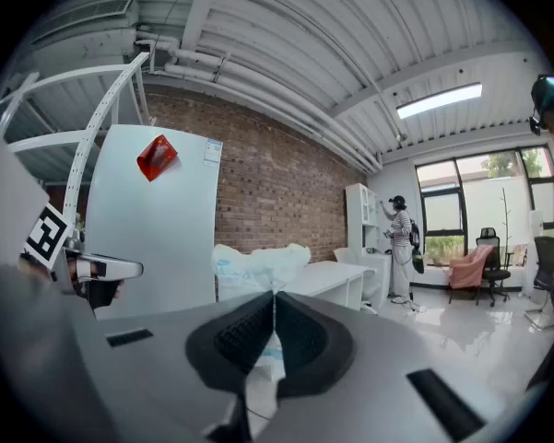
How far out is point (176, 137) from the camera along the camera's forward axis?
446 mm

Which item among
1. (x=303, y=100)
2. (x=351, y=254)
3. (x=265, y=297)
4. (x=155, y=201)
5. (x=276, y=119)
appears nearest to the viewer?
(x=265, y=297)

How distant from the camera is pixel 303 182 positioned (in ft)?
5.61

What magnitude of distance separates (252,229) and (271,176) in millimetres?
609

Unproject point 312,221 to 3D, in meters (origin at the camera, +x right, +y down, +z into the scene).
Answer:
(0.467, 0.000, 1.756)

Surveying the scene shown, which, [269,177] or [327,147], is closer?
[269,177]

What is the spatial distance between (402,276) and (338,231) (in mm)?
1278

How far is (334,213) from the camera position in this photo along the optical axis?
2.04 metres

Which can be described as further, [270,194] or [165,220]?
[270,194]

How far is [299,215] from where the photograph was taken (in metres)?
1.63

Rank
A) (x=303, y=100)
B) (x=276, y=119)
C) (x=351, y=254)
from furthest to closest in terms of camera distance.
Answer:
1. (x=351, y=254)
2. (x=276, y=119)
3. (x=303, y=100)

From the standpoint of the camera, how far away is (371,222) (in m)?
2.18

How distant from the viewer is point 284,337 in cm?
9.1

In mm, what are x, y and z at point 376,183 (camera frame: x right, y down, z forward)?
(2338, -898, 2775)

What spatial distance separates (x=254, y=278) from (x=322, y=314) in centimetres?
6.2

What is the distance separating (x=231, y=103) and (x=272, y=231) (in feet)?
4.87

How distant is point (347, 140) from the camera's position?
1.97 meters

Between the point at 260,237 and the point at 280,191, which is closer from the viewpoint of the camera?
the point at 260,237

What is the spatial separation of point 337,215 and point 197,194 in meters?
2.05

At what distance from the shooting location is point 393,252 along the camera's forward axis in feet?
5.84

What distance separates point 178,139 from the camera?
0.45 metres

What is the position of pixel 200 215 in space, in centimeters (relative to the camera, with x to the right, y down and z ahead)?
(-30.1, -2.2, 50.5)

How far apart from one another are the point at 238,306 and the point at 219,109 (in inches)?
67.14
